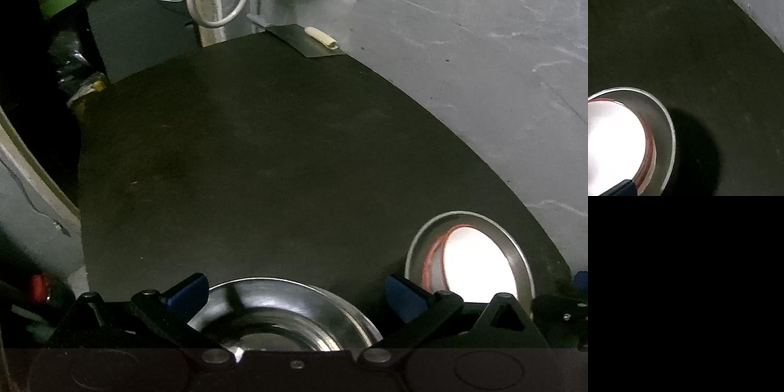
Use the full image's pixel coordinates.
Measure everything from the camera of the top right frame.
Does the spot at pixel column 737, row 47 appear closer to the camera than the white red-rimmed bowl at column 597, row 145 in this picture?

no

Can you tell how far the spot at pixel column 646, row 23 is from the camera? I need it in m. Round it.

0.35 m

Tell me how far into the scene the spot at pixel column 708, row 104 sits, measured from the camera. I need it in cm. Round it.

24 cm

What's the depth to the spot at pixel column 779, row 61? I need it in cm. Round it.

25 cm

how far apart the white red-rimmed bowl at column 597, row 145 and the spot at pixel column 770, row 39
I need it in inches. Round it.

8 in

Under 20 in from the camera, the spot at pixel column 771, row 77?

yes

